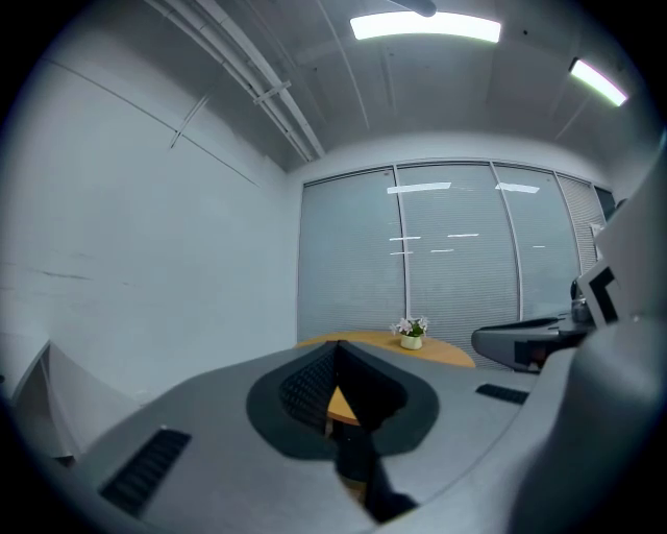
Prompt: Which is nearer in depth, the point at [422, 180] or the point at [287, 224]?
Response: The point at [422, 180]

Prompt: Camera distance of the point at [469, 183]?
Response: 1.126m

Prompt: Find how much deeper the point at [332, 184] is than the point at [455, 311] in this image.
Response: 0.551m

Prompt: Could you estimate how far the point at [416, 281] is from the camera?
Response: 1.198m

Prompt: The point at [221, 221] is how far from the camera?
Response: 1.030m

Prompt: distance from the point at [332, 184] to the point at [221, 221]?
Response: 1.163m

